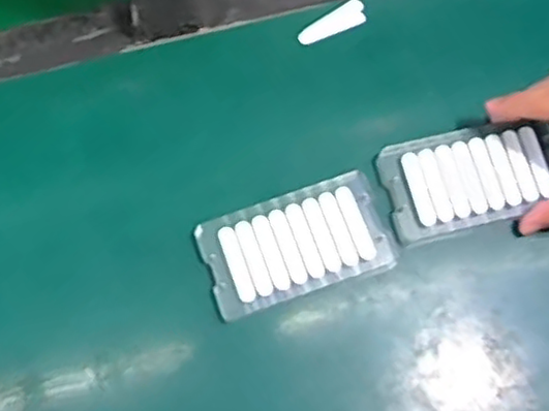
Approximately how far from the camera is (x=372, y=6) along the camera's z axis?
0.527 meters

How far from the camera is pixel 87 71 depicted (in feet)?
1.667

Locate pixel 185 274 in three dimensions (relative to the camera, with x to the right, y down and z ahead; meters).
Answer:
(-0.061, 0.047, 0.481)

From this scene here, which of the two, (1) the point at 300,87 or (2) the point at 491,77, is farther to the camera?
(2) the point at 491,77

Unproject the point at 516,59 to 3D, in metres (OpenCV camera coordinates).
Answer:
(0.206, -0.124, 0.604)

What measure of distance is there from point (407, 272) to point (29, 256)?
25.7cm

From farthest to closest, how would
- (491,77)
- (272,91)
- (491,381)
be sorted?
(491,77) > (272,91) > (491,381)

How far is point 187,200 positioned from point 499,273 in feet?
0.717

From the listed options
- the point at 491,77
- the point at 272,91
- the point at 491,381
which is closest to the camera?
the point at 491,381

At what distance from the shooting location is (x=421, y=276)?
0.468 metres

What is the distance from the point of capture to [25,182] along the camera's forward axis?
1.603 ft

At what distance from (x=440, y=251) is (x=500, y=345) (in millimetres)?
71

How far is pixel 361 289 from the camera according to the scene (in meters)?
0.466

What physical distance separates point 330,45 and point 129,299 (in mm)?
235

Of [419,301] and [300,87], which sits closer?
[419,301]

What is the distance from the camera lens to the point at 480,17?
56.8 centimetres

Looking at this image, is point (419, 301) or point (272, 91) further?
point (272, 91)

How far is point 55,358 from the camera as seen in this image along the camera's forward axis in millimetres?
461

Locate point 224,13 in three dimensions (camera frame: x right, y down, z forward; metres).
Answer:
(-0.037, -0.144, 0.525)

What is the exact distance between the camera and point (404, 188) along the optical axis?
0.481 meters

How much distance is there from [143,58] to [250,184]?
12.3cm

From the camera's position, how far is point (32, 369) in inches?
17.99

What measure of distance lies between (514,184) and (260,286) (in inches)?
7.36
